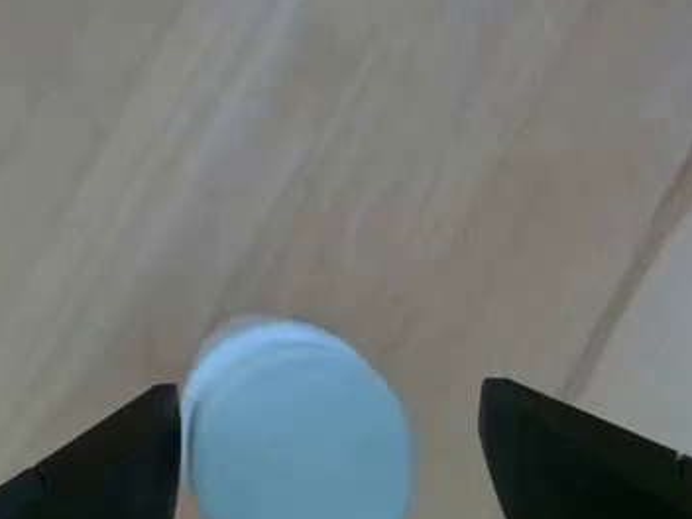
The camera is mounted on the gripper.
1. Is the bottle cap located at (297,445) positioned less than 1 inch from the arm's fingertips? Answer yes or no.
yes
